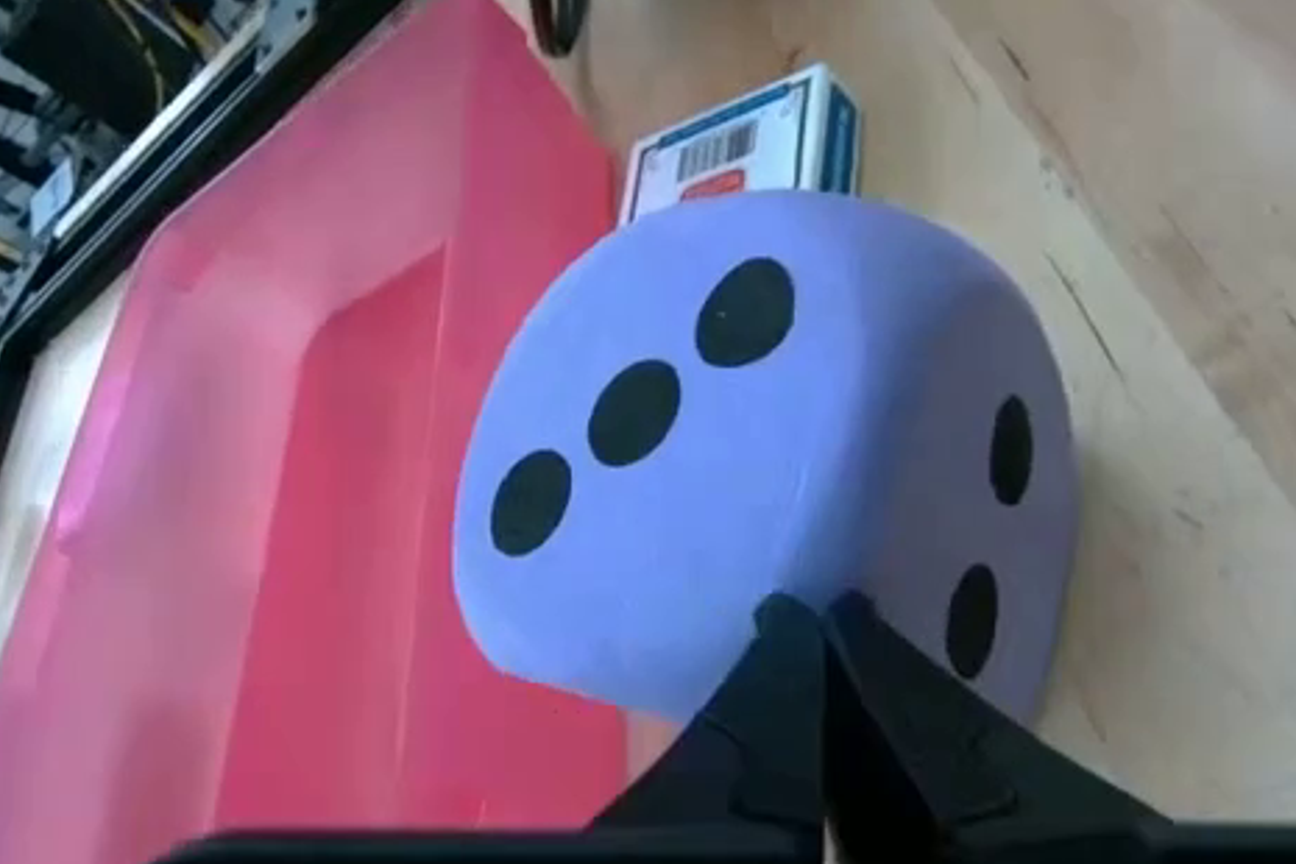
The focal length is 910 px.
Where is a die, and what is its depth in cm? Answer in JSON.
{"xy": [773, 425], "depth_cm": 11.4}
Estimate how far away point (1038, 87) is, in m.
0.200
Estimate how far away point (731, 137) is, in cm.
22.3
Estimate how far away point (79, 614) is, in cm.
29.4
